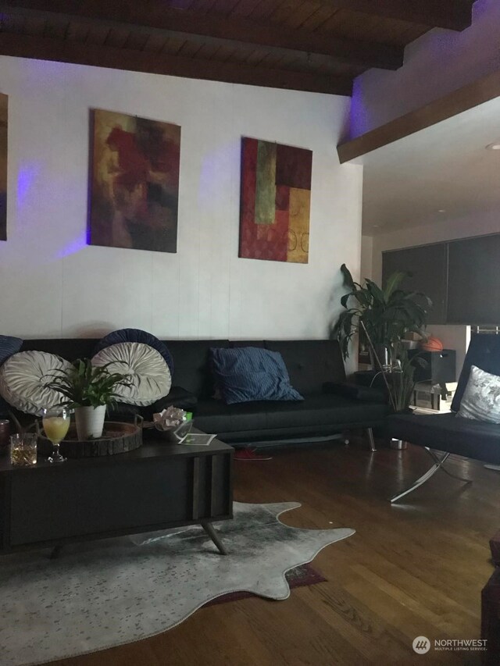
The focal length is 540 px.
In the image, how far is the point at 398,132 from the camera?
13.8ft

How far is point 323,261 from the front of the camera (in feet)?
16.4

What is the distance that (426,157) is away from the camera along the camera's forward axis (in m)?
4.67

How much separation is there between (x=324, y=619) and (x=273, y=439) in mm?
2081

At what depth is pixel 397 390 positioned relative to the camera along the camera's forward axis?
4.48m

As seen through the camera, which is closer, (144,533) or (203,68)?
(144,533)

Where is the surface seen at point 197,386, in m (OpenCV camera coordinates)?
(-0.40, 0.41, 4.10)

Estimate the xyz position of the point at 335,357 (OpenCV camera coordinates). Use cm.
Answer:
(75, 21, 479)

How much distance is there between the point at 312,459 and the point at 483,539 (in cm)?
159

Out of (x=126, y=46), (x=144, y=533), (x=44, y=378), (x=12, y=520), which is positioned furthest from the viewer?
(x=126, y=46)

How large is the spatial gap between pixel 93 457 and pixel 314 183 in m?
3.56

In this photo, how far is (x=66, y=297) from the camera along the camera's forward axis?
13.1 feet

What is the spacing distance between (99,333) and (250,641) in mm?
2854

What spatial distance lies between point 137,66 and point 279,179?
144 cm

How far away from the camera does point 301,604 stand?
1934 mm

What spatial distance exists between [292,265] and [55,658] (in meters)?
3.74

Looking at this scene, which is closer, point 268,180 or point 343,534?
point 343,534

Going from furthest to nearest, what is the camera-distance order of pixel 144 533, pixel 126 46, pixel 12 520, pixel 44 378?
pixel 126 46, pixel 44 378, pixel 144 533, pixel 12 520

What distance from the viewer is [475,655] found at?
1695 millimetres

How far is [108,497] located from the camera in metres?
2.13

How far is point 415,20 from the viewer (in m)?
3.50

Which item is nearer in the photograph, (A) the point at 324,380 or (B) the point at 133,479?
(B) the point at 133,479

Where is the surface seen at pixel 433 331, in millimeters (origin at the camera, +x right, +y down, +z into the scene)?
(2619, -22, 7766)
